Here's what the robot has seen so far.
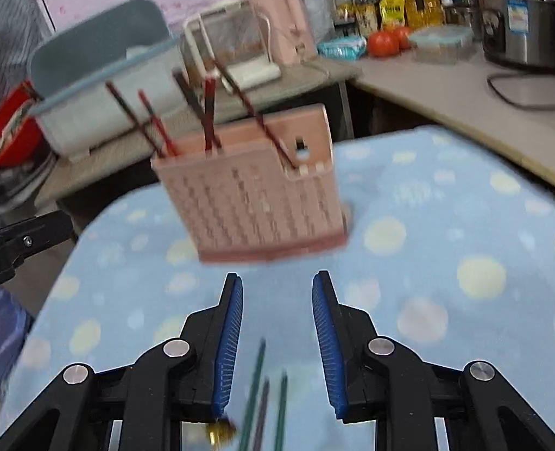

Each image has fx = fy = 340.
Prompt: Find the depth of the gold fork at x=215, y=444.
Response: 0.236 meters

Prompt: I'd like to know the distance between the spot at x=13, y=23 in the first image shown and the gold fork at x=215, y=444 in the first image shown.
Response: 1.140 meters

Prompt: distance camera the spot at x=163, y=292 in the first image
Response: 0.395 meters

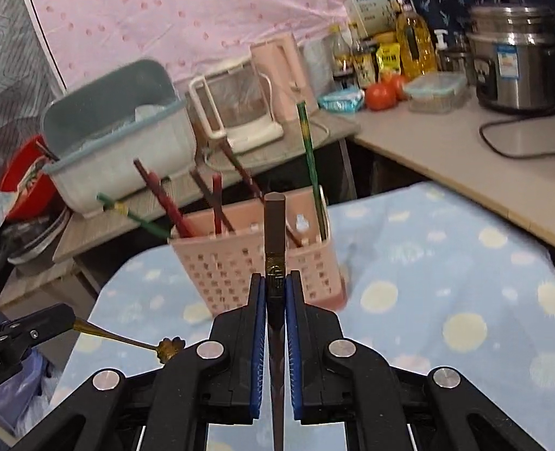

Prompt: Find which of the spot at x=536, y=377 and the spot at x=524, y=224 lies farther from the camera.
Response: The spot at x=524, y=224

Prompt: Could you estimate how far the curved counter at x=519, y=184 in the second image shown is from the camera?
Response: 0.440 meters

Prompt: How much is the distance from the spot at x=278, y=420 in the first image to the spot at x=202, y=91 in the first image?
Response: 0.786 meters

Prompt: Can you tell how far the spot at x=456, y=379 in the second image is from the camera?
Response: 0.065 meters

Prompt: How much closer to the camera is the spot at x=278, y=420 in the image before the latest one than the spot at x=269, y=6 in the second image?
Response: 0.679 meters

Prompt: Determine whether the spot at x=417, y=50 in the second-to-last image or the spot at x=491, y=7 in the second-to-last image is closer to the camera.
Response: The spot at x=491, y=7 in the second-to-last image

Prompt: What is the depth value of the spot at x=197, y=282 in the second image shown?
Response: 0.421 meters

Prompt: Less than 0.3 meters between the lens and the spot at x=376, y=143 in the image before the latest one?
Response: Nope

